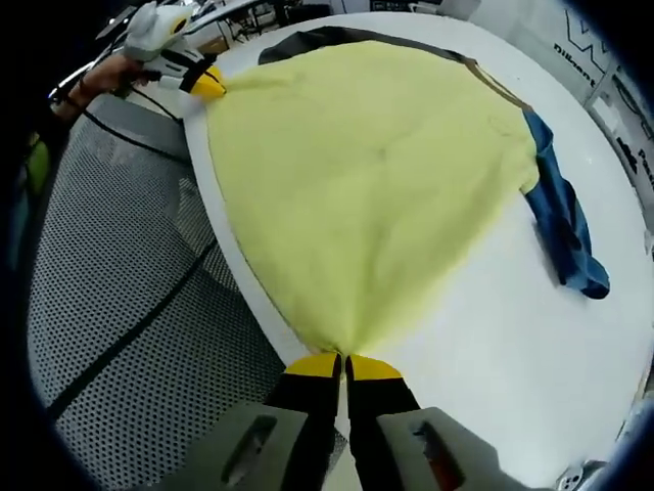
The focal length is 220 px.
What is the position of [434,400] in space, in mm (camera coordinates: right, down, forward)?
(64, 97, 111)

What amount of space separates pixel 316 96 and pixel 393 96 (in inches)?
3.12

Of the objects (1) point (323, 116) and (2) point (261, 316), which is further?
(1) point (323, 116)

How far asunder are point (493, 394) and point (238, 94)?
1.310 feet

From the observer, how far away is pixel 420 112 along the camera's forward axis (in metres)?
0.16

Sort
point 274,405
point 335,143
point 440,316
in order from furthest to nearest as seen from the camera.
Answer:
point 335,143, point 440,316, point 274,405

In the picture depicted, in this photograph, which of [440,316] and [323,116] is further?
[323,116]

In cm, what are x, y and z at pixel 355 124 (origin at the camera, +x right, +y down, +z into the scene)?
(1.3, -11.4, 16.2)

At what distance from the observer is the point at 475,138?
0.15 meters

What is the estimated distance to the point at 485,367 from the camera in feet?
0.37

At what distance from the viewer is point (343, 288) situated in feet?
0.42

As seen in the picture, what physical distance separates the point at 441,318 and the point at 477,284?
3.7cm

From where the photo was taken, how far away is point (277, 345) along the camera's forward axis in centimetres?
12.6

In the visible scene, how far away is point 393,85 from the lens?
17.7 cm

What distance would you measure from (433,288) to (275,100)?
23.3 centimetres

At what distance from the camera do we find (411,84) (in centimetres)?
17.7

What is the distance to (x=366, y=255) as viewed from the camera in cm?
13.2
